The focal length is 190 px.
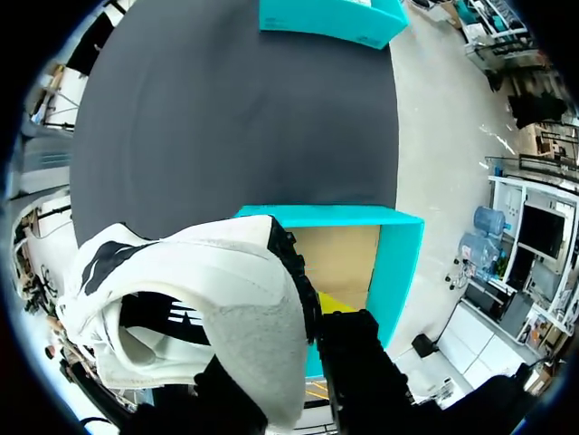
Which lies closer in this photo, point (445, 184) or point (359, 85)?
point (359, 85)

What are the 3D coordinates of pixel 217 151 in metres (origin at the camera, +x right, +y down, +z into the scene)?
(-0.161, -0.136, 0.319)

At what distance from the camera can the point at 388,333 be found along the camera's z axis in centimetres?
33.1

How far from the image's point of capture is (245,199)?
351 mm

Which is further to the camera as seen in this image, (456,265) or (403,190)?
(456,265)

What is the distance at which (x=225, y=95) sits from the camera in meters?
0.292

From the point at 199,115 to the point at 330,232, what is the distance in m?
0.362

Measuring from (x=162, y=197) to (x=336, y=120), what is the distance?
15.44 inches

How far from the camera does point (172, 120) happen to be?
28.3 cm

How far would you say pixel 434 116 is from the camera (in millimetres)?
1138

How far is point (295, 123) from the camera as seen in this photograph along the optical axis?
0.329 meters

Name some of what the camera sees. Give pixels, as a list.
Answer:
- shoe [243, 336]

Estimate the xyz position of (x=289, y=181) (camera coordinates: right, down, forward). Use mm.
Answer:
(-23, -79, 355)

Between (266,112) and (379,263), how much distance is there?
397 mm

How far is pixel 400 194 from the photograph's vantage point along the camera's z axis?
4.142ft

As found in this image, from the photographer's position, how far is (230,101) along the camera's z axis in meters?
0.297

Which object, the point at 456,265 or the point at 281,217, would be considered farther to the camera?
the point at 456,265

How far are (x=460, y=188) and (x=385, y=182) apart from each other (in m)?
1.678
